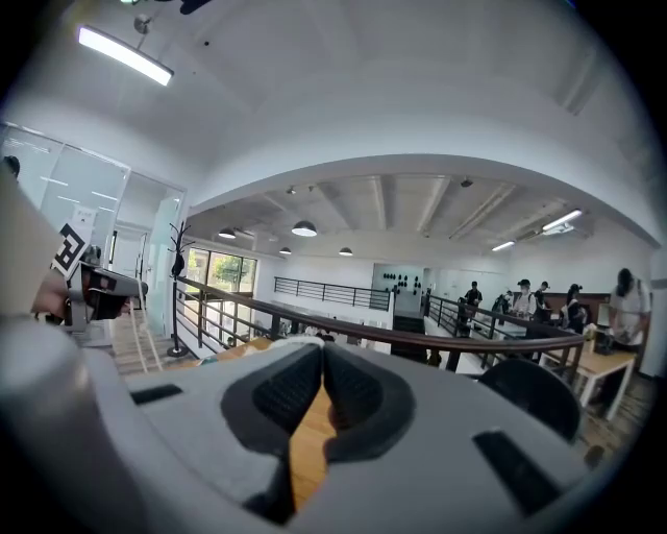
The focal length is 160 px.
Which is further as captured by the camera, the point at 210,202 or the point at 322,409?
the point at 210,202

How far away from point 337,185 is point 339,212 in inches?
50.30

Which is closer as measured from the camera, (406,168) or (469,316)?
(406,168)

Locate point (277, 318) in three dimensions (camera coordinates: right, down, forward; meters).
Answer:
(-0.402, 0.422, 1.215)

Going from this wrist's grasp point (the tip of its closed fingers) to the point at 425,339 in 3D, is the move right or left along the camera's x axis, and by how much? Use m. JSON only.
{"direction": "right", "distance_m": 0.580}

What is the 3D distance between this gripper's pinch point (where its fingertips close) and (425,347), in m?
0.970

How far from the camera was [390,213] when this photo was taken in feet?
15.956

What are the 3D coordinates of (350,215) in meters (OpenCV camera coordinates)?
(0.839, -1.840, 5.406)

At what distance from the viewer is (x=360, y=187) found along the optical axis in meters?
3.754

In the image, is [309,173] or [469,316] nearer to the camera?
[309,173]

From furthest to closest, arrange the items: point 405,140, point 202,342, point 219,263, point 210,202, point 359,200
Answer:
point 219,263
point 359,200
point 210,202
point 202,342
point 405,140

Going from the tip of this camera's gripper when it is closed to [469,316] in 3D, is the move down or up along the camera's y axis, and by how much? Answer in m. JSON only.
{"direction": "down", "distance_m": 1.084}

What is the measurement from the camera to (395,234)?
598.3cm

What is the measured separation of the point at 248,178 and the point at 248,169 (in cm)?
15.5

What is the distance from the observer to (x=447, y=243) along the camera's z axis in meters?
5.217

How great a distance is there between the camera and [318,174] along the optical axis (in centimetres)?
122.8

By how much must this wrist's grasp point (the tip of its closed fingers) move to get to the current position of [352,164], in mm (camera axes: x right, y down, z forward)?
(200, -825, 942)

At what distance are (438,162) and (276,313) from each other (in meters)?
1.634

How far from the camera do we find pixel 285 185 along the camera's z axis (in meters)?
1.422

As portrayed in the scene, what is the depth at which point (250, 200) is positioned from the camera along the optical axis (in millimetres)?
4461

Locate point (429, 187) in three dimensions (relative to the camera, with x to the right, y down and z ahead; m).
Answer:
(2.492, -1.935, 3.170)

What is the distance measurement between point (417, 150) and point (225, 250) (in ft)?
21.330

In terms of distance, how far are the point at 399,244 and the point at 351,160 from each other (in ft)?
18.324

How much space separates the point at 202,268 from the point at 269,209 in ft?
11.882

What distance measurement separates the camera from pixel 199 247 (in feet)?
15.323

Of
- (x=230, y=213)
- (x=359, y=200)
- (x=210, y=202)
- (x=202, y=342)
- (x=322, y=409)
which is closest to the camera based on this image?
(x=322, y=409)

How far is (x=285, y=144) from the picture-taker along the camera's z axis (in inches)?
51.27
